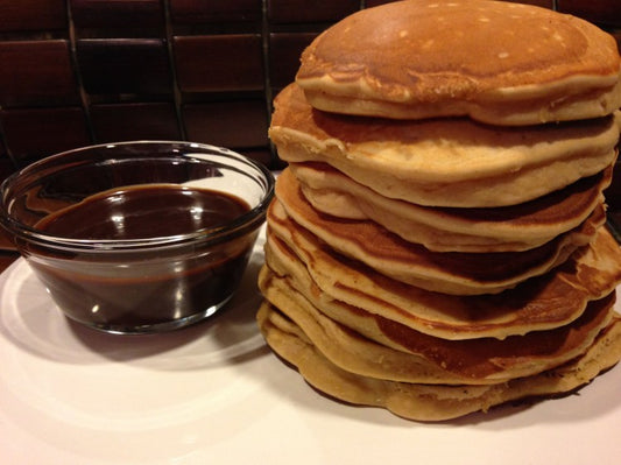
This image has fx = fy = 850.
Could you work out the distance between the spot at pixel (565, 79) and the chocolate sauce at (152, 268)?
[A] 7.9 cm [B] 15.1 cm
B
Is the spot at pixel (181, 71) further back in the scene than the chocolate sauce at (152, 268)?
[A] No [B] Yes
B
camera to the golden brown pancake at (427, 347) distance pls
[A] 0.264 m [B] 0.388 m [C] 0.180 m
A
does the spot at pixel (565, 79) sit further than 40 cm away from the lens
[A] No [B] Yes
A
